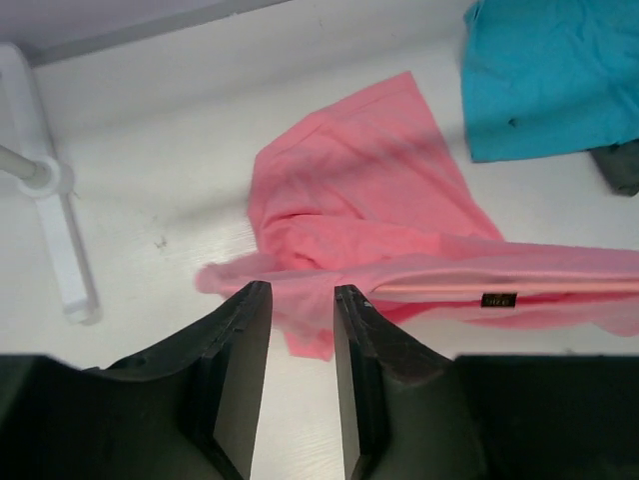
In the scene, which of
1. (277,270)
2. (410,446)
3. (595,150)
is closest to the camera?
(410,446)

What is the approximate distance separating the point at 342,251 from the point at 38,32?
0.50 meters

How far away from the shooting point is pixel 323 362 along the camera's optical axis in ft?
1.57

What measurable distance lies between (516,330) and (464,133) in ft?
0.86

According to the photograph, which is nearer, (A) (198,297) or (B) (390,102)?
(A) (198,297)

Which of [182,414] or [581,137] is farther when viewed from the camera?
[581,137]

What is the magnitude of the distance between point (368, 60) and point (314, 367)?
0.41 meters

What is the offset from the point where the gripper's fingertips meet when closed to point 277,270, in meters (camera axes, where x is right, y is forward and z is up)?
(-0.041, 0.328, -0.013)

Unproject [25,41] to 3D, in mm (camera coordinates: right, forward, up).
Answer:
(-393, 522, 276)

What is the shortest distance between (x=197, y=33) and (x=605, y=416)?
62.1 centimetres

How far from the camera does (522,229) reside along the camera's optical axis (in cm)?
50.2

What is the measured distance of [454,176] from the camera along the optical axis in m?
0.51

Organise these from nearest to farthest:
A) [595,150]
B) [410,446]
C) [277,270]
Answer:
[410,446], [277,270], [595,150]

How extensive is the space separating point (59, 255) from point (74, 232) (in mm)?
34

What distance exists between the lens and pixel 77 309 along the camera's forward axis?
1.516 ft

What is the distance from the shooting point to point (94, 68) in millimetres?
528

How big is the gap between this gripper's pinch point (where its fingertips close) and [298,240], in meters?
0.33

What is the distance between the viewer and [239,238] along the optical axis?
49.7 cm

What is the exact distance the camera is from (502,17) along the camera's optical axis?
52.9 centimetres

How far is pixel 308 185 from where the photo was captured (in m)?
0.49

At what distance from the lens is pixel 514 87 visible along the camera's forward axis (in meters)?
0.52

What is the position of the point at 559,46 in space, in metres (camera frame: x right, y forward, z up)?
(0.333, 0.526, 0.272)

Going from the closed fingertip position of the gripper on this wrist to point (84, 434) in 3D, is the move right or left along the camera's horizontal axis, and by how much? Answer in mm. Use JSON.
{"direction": "left", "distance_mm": 20}

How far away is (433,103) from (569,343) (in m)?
0.35

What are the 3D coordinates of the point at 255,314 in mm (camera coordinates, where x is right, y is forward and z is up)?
(-18, 118, -21)

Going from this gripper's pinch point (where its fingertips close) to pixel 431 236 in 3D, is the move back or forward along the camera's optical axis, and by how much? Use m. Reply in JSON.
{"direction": "forward", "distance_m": 0.341}

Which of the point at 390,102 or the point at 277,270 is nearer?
the point at 277,270
